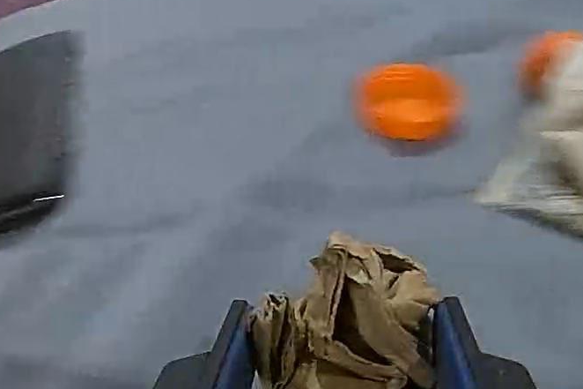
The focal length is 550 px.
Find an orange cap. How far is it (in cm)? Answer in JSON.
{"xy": [409, 99], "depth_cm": 24.1}
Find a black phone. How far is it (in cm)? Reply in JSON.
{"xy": [4, 138], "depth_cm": 22.8}
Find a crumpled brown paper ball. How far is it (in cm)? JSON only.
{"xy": [344, 338], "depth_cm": 11.3}
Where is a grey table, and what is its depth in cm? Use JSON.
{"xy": [210, 185], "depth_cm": 21.4}
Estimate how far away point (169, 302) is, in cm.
17.2
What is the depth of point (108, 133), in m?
0.246
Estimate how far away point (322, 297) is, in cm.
11.4
